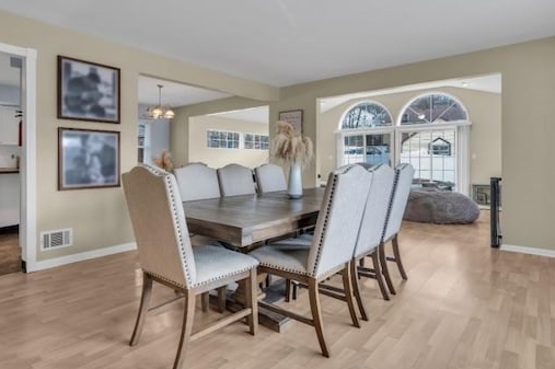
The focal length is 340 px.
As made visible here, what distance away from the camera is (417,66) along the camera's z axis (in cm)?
458

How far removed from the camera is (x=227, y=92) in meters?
5.17

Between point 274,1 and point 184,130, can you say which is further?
point 184,130

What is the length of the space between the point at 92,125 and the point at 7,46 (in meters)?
0.97

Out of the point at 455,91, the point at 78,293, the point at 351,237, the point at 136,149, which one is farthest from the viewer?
the point at 455,91

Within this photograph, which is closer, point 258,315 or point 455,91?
point 258,315

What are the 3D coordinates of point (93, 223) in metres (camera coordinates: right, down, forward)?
(-1.95, 0.42, 3.51)

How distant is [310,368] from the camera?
1720 millimetres

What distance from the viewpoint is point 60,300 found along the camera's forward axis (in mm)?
2406

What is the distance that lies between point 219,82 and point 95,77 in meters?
1.88

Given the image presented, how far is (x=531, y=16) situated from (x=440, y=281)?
2.57 meters

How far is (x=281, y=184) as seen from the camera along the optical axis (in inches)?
147

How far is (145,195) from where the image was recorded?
1633 millimetres

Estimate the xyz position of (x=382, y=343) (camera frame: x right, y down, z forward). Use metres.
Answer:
(0.58, 0.88, 1.98)

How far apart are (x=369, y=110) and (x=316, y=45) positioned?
6.16 metres

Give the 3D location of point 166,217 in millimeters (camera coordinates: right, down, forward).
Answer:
(-518, 152, 1567)

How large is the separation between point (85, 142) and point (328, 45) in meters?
2.87

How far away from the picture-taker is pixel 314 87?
5.60m

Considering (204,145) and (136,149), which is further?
(204,145)

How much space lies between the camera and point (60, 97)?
3.15m

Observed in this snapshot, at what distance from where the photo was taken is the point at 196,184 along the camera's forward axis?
281cm

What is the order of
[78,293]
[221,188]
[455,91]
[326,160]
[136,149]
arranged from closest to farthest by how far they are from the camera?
[78,293] < [221,188] < [136,149] < [455,91] < [326,160]

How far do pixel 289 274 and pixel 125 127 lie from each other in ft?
9.09
